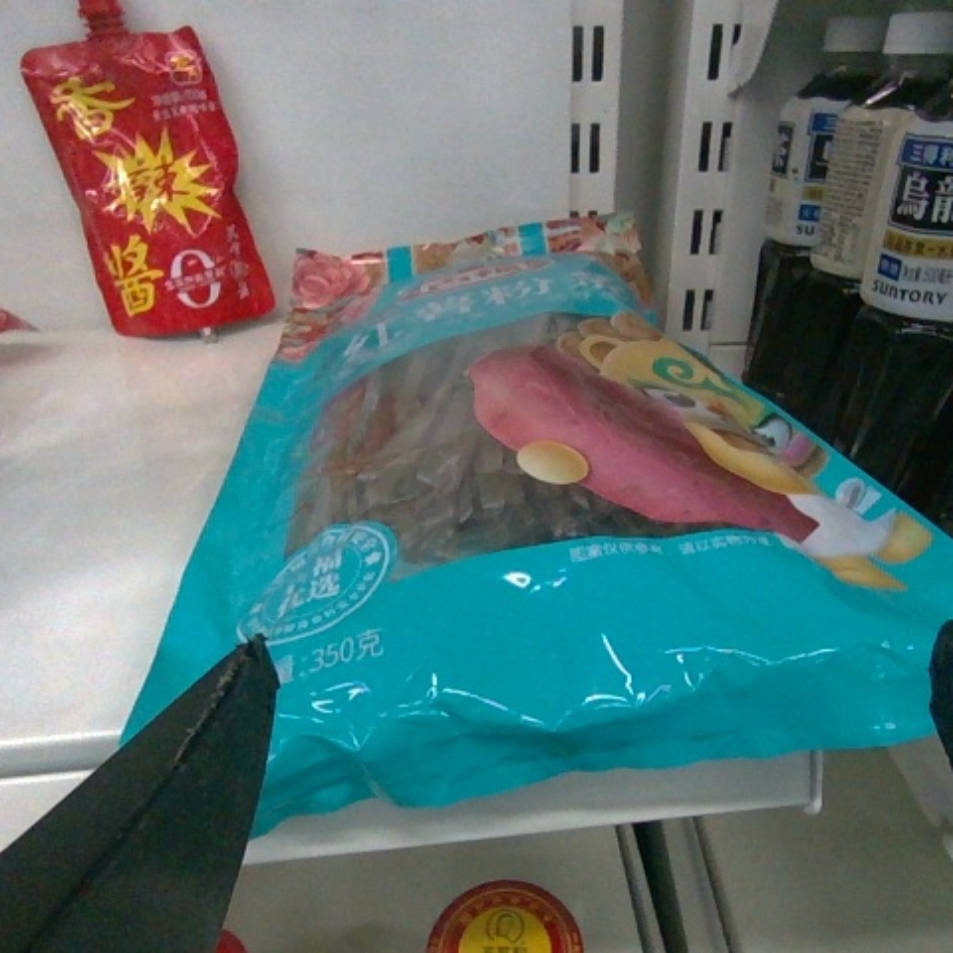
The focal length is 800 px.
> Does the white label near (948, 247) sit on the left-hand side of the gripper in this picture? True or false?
false
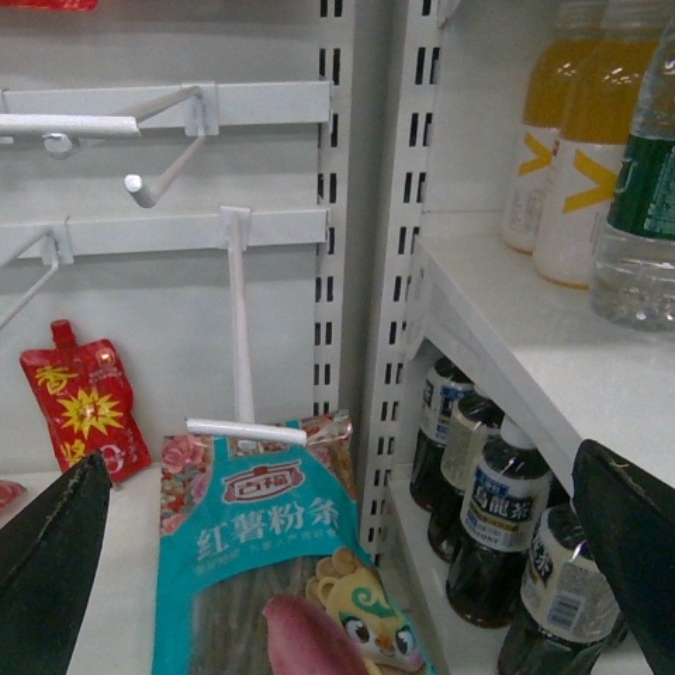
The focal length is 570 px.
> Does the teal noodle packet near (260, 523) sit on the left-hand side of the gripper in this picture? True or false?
true
